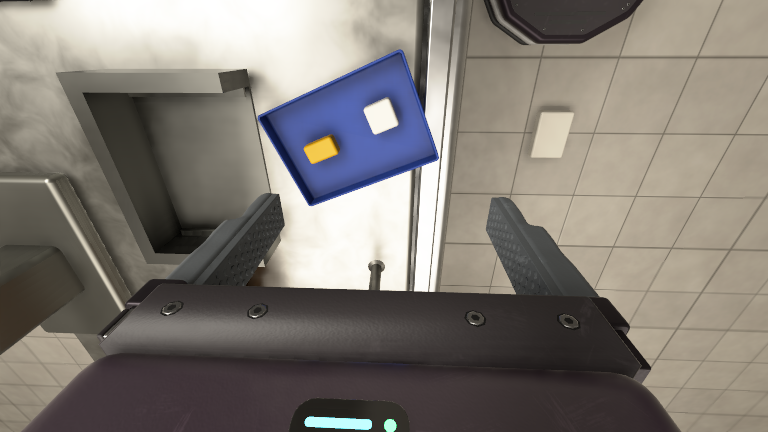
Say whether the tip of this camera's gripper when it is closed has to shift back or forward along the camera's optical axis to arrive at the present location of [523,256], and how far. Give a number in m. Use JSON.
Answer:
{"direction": "back", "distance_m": 0.048}

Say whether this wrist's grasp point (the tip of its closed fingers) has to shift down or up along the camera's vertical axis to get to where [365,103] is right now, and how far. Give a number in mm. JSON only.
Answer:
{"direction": "up", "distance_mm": 143}

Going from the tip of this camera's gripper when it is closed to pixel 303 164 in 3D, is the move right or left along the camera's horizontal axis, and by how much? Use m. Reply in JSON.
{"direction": "left", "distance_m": 0.116}

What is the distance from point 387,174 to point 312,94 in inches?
5.60

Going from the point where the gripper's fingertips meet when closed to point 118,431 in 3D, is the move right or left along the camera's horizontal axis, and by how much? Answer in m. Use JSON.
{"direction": "left", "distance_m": 0.042}

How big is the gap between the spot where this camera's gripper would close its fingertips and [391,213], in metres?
0.311

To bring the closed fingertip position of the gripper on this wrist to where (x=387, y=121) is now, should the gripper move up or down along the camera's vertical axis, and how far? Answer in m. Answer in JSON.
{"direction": "up", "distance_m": 0.117}

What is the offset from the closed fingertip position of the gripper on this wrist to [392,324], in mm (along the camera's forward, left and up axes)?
(-96, -2, -27)

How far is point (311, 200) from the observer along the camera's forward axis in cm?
45.4

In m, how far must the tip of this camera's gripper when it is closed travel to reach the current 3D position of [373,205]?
0.306

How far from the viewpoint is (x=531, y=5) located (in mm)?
915

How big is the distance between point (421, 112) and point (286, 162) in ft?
0.637

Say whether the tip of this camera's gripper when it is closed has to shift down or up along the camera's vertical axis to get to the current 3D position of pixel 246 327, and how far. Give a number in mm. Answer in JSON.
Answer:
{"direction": "down", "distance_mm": 27}

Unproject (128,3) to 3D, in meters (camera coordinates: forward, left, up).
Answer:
(0.354, 0.299, 0.248)

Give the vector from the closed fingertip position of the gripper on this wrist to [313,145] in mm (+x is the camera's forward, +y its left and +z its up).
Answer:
(237, 93, 91)

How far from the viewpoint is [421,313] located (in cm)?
7.0

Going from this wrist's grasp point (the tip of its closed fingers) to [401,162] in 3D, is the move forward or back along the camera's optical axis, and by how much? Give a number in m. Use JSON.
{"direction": "forward", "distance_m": 0.262}

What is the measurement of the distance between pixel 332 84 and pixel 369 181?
0.134m

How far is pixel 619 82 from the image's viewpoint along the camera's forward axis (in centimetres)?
123.8

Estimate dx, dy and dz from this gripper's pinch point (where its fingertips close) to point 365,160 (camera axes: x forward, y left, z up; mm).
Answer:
(264, 26, 76)
